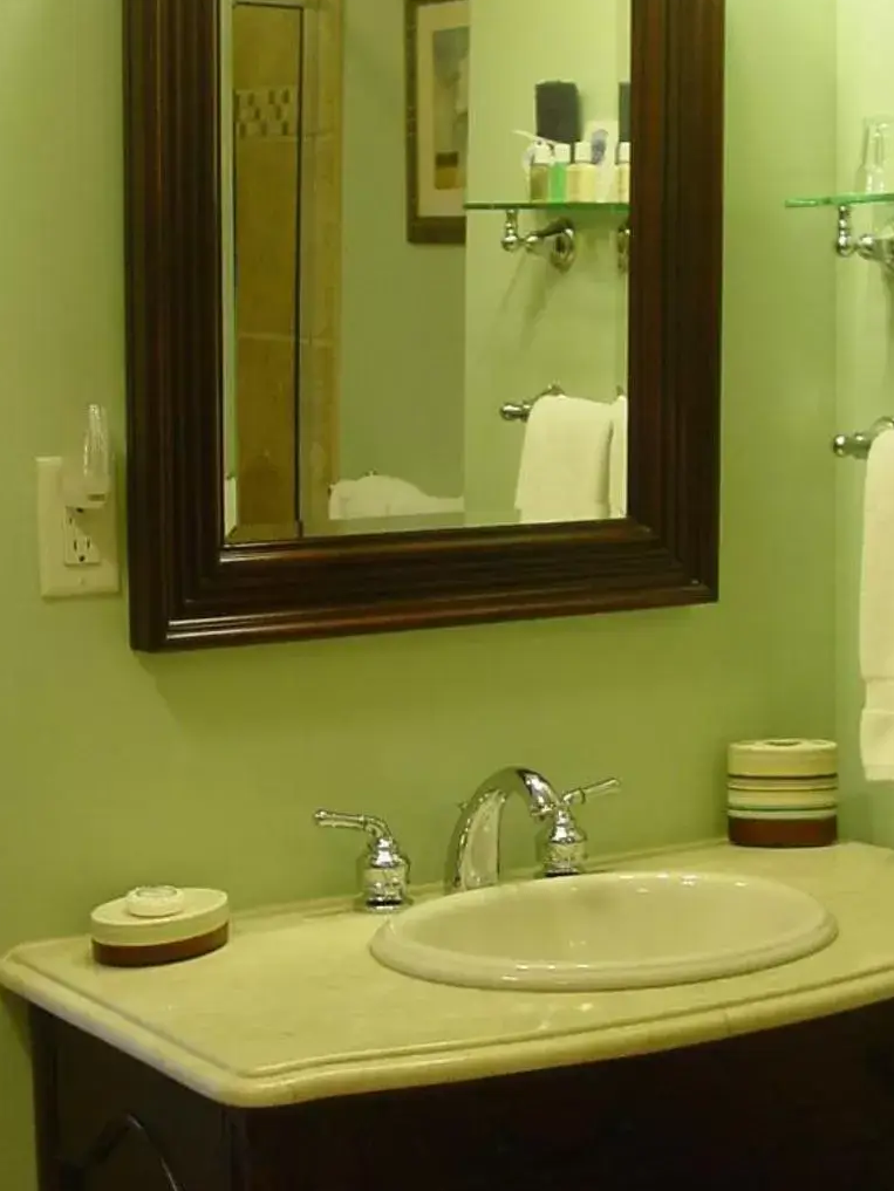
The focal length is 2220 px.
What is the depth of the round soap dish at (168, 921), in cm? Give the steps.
Opposite edges: (90, 925), (230, 925)
Real size: about 12.1 cm
Size in the image = 230 - 90 = 140 px
Distance = focal length * real size / size in the image = 2220 * 12.1 / 140 = 191.9 cm
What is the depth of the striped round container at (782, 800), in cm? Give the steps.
Opposite edges: (725, 793), (838, 793)
Real size: about 12.0 cm
Size in the image = 838 - 725 = 113 px
Distance = focal length * real size / size in the image = 2220 * 12.0 / 113 = 235.8 cm
